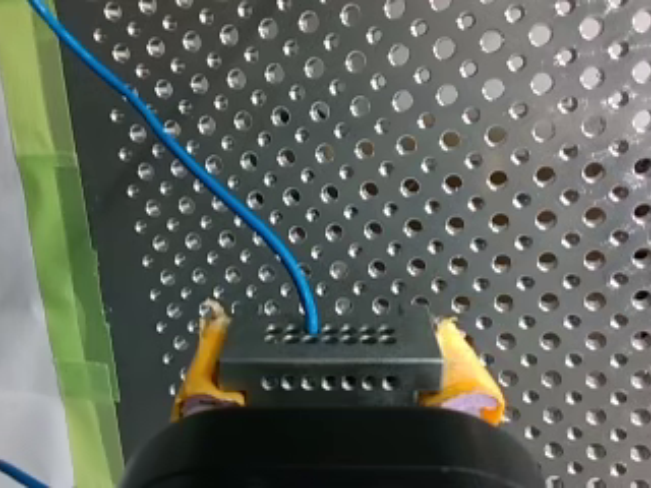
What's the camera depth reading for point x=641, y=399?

About 29.3 cm.

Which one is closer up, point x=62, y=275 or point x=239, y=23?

Point x=239, y=23.

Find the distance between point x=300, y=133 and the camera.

About 30.3 cm.

